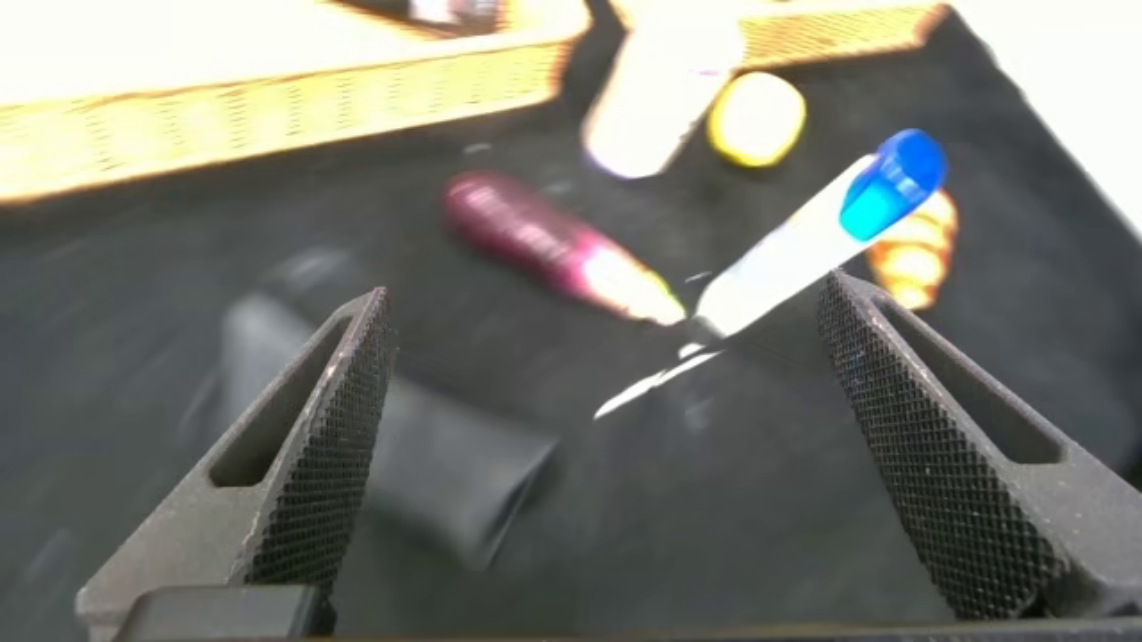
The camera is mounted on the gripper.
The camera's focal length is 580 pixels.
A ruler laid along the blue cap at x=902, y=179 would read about 6.1 cm.
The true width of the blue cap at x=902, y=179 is 2.8 cm.
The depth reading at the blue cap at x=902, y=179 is 26.8 cm.
